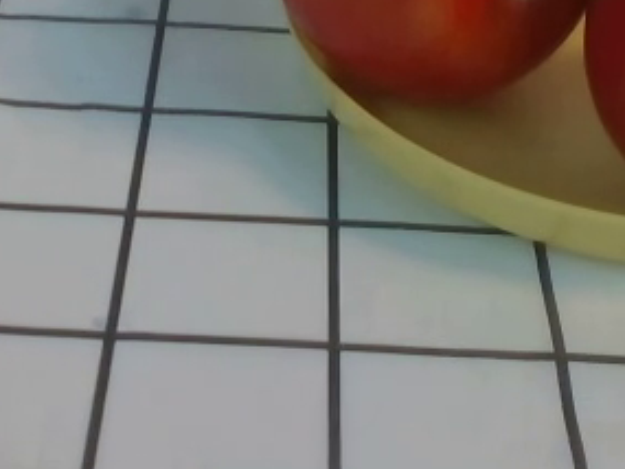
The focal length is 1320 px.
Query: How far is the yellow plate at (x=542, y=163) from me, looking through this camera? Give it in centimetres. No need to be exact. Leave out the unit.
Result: 34
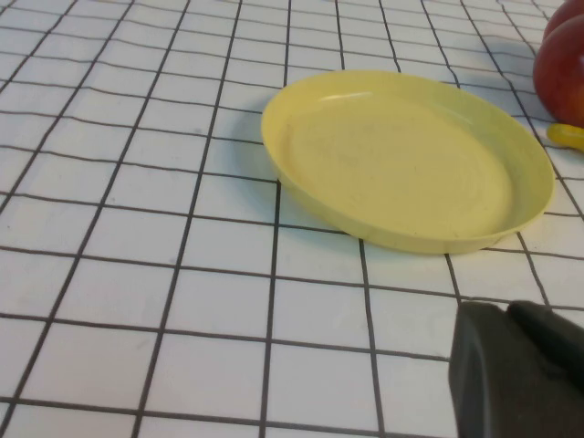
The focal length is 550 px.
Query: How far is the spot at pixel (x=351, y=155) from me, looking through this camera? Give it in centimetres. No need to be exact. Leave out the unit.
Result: 37
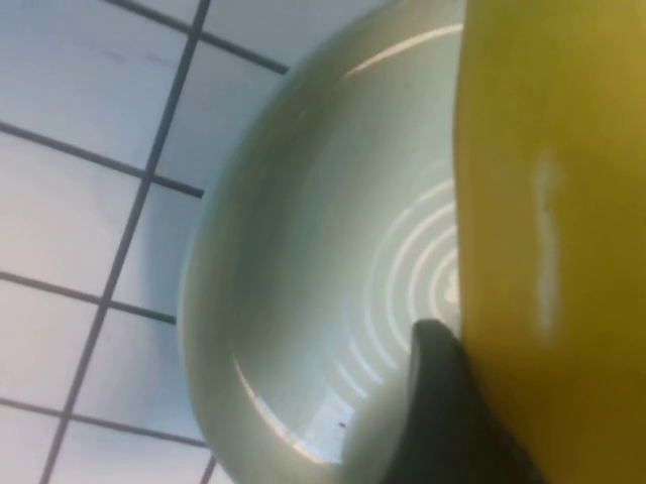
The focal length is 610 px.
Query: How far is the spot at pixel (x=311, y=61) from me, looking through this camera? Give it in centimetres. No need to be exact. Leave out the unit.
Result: 16
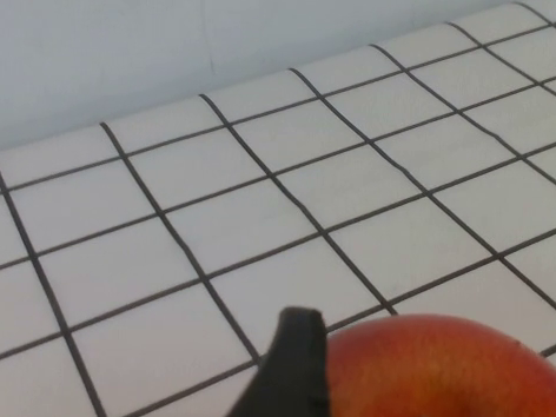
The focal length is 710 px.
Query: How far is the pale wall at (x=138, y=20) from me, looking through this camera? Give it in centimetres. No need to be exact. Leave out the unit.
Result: 31
